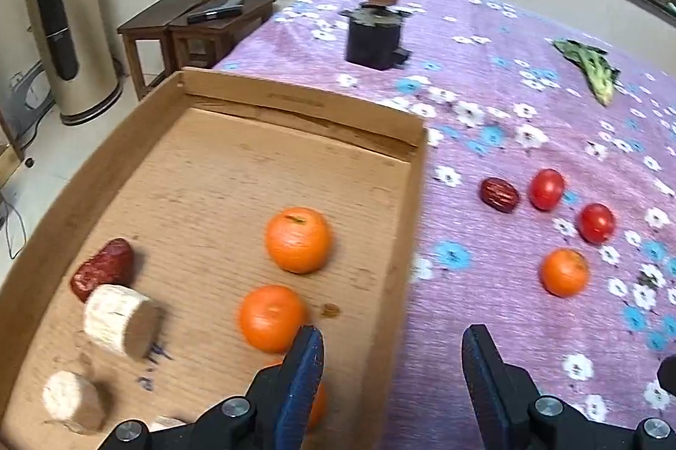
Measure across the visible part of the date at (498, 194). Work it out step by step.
Physical size ≈ 3.0 cm
Edge pixels: (480, 183), (516, 204)
Size in pixels = √((516 − 480)² + (204 − 183)²) = 42 px
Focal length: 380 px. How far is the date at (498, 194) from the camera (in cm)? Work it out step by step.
Depth = focal length × physical size ÷ size in pixels = 380 × 3.0 ÷ 42 = 27.1 cm
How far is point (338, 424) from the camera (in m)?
0.165
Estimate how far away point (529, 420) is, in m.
0.075
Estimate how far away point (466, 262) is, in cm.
23.8
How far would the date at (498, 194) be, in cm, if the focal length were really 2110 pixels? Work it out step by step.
Depth = focal length × physical size ÷ size in pixels = 2110 × 3.0 ÷ 42 = 150.7 cm
